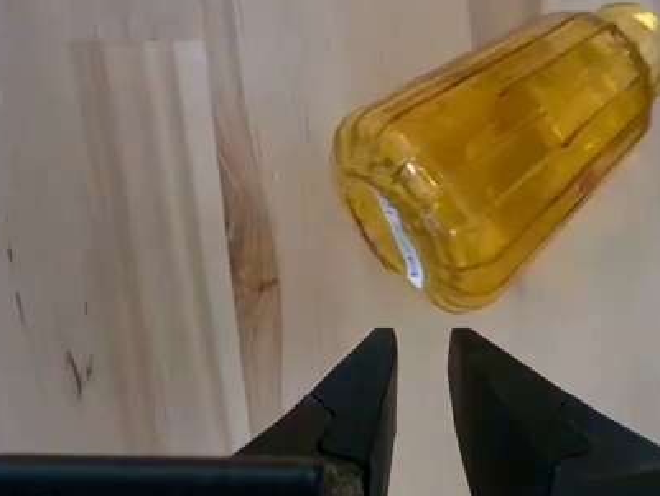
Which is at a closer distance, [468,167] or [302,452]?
[302,452]

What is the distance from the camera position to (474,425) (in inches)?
3.27

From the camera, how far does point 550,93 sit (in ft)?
0.464

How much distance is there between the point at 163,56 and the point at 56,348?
0.322 ft

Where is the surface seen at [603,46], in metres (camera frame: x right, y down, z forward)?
(0.082, -0.060, 0.153)

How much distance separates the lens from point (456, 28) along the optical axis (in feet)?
0.632

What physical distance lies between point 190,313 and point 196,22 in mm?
95

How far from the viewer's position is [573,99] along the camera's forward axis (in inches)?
5.65

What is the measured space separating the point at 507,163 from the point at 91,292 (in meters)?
0.132

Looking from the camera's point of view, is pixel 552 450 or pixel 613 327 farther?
pixel 613 327

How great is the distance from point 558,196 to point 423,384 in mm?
86

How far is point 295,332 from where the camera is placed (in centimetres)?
18.5

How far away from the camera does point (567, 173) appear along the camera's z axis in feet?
0.466

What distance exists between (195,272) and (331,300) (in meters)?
0.046

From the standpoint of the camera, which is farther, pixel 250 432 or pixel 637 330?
pixel 637 330

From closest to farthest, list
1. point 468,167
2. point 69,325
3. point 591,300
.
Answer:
point 468,167
point 69,325
point 591,300

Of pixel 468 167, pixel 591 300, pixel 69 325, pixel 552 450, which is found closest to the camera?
pixel 552 450

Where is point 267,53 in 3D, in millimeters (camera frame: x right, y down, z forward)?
(-20, -65, 182)

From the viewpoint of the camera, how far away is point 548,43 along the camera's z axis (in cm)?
15.1

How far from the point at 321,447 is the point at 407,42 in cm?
16.3

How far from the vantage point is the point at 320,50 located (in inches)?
7.28

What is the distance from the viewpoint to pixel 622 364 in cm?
20.6

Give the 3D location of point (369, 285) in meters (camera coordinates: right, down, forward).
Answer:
(0.014, 0.013, 0.189)
